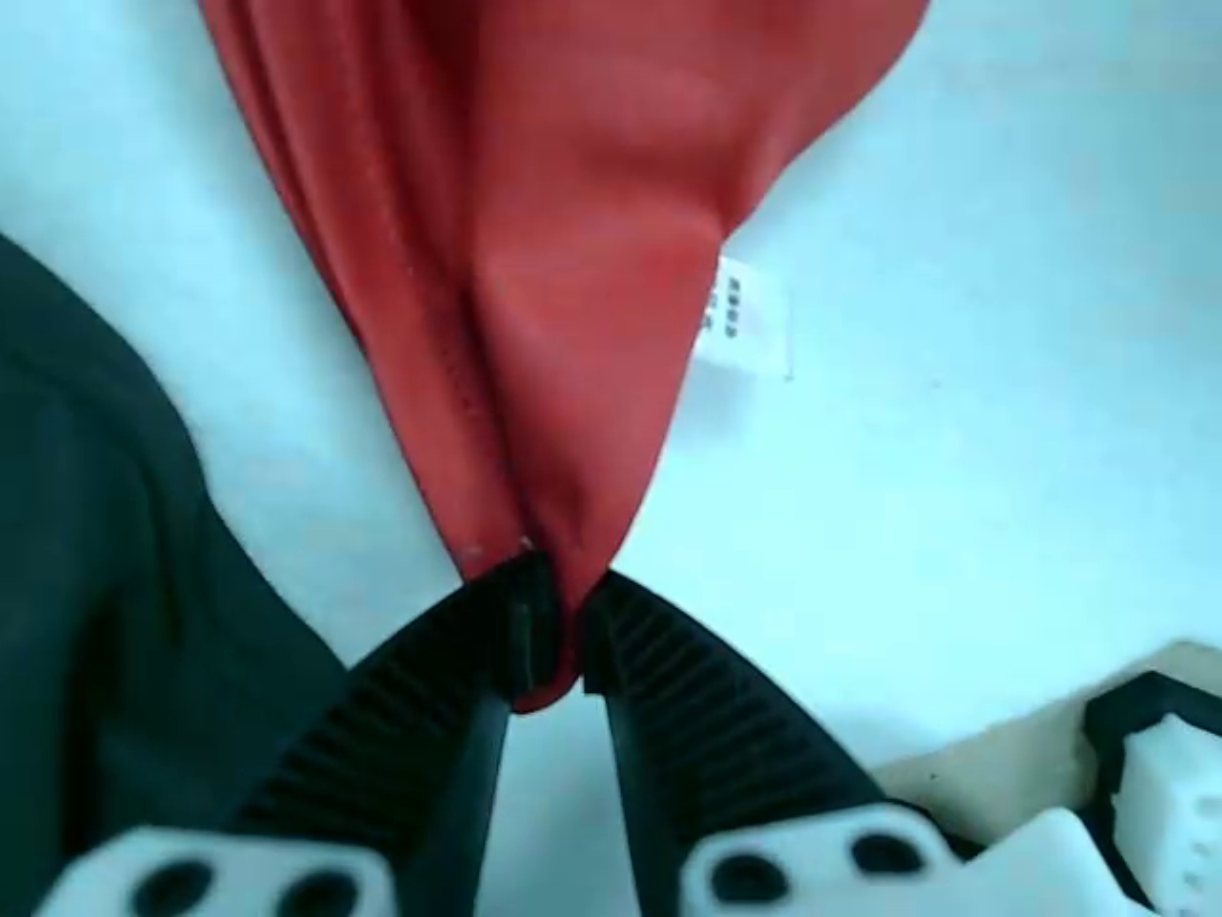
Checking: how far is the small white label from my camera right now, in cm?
12.8
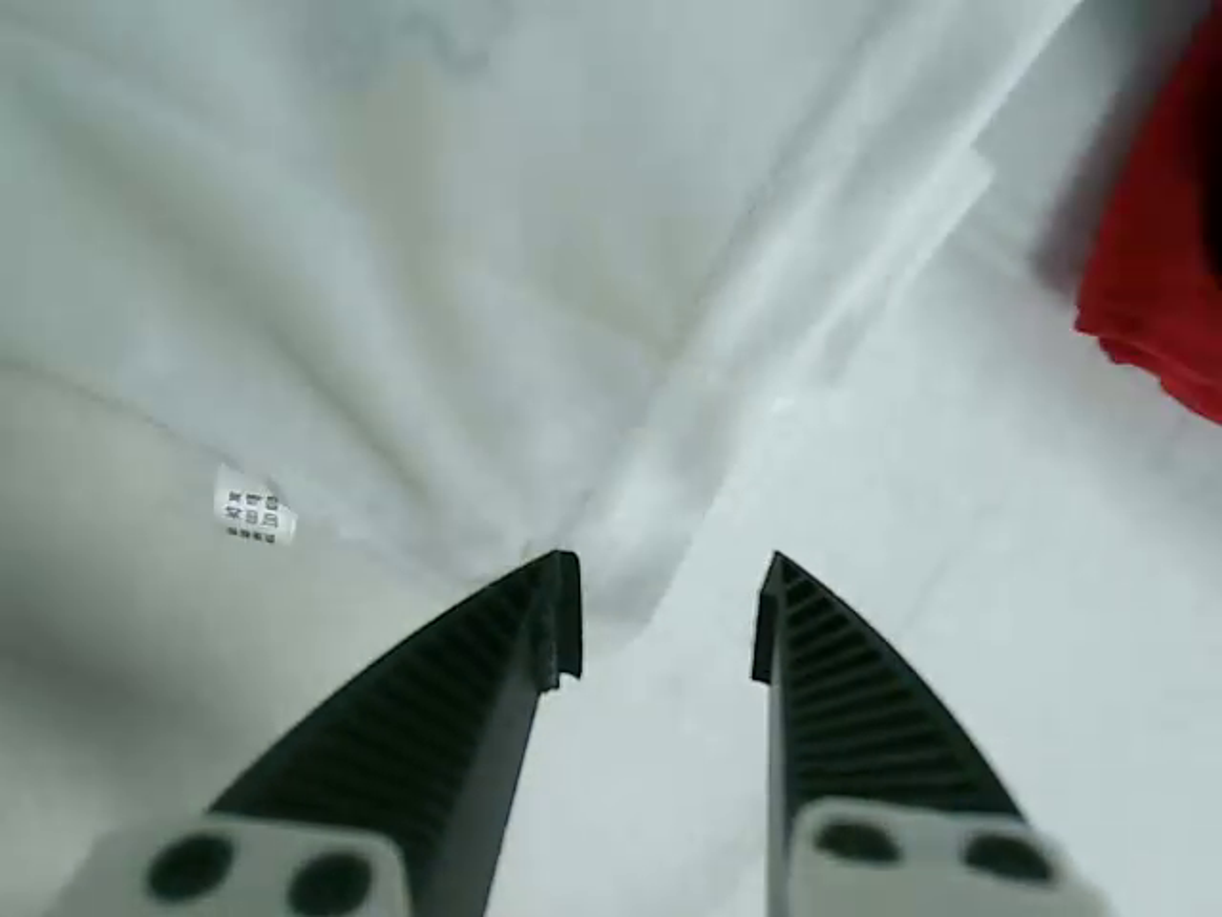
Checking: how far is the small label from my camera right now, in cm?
18.2
